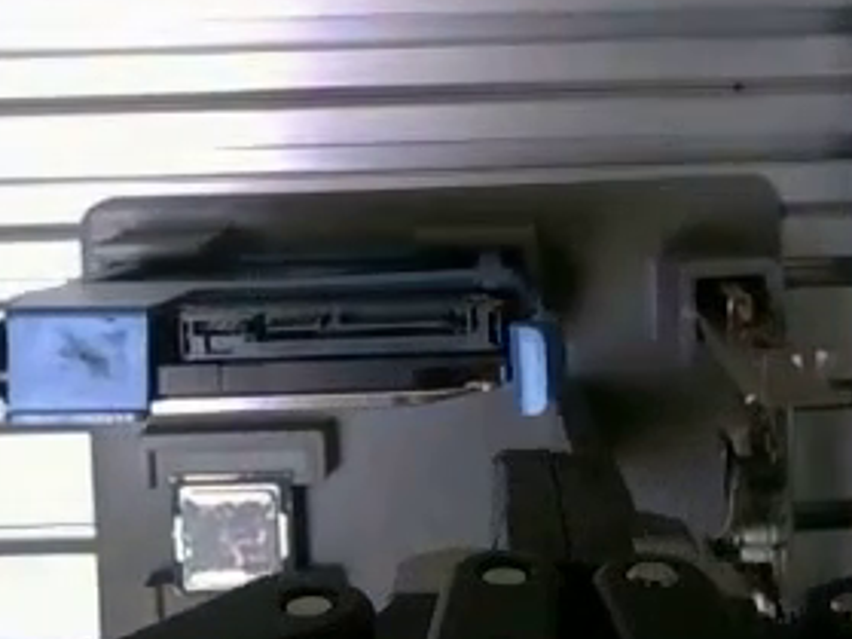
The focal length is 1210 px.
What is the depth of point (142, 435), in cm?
36.8
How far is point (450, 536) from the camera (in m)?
0.377
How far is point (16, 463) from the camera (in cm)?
38.2
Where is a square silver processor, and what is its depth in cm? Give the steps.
Pixel: (230, 527)
Opposite edges: (175, 536), (291, 536)
Size in pixels = 291 − 175 = 116 px
True size ≈ 3.5 cm
Depth = focal length × true size ÷ size in pixels = 1210 × 3.5 ÷ 116 = 36.5 cm
